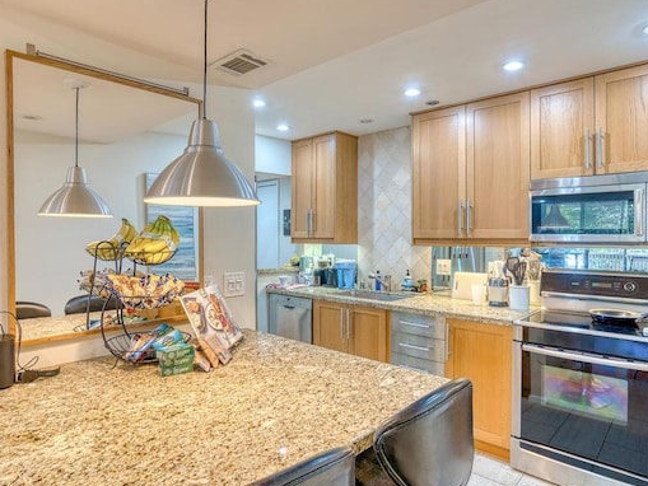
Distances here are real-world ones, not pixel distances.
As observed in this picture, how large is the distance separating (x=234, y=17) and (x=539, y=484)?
108 inches

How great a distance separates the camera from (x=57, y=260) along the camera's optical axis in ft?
5.36

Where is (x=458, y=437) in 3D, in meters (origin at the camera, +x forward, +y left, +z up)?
(1.05, -0.36, -0.51)

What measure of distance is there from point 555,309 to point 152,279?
7.67 ft

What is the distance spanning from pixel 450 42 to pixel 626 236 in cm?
149

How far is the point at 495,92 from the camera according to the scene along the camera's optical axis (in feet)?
8.79

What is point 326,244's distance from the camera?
14.0ft

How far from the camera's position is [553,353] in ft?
7.08

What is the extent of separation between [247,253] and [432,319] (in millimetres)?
1308

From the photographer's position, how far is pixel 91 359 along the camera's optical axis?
1668 millimetres

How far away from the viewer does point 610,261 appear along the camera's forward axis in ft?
8.35

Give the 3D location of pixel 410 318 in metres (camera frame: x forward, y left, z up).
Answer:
(2.81, -0.61, -0.53)

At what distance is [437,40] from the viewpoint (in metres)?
2.00

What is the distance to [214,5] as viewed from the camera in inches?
57.6

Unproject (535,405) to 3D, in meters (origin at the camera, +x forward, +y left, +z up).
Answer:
(2.25, -1.21, -0.93)

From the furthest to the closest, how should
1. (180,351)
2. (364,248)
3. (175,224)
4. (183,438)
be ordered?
(364,248)
(175,224)
(180,351)
(183,438)

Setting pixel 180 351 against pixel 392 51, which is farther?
pixel 392 51

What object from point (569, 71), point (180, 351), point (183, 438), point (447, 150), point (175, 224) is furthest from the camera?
point (447, 150)

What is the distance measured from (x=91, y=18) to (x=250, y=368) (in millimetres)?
1420

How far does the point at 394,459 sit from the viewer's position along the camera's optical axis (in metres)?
0.88

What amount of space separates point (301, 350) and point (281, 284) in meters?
2.37

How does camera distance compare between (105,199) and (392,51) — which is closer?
(105,199)

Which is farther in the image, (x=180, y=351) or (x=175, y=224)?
(x=175, y=224)
